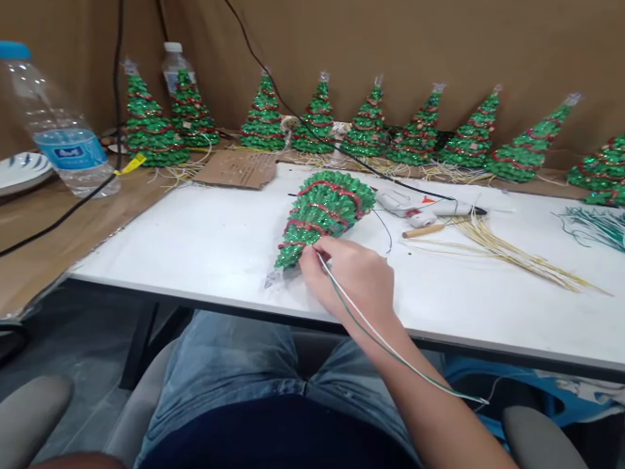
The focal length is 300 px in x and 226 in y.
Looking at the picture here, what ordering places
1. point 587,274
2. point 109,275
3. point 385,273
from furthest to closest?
point 587,274
point 109,275
point 385,273

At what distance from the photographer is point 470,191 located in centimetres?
51.7

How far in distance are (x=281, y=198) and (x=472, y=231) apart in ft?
0.935

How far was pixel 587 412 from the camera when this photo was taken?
0.599m

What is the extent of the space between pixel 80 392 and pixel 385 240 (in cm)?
103.1

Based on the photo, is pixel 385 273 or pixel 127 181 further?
pixel 127 181

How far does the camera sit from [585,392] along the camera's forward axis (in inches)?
17.64

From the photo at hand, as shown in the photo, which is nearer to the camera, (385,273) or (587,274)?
(385,273)

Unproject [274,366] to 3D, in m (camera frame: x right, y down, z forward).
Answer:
(-0.059, 0.273, 0.465)

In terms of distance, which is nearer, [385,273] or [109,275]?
[385,273]

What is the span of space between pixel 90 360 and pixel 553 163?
4.669ft

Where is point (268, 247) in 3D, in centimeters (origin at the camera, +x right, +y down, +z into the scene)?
(-5.4, 2.2, 36.9)

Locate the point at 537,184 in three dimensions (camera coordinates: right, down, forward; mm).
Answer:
(445, -131, 593)

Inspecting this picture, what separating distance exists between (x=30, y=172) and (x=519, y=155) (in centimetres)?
82.9

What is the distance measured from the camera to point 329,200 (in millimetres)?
337

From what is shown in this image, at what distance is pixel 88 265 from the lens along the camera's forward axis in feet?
1.024

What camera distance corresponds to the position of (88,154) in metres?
0.364

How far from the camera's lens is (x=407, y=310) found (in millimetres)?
295

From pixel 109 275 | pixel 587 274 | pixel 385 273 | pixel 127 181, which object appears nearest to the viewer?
pixel 385 273

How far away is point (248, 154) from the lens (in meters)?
0.573

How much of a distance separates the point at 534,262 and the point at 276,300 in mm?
315

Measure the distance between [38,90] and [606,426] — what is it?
1.310 meters

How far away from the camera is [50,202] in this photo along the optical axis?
0.394 meters
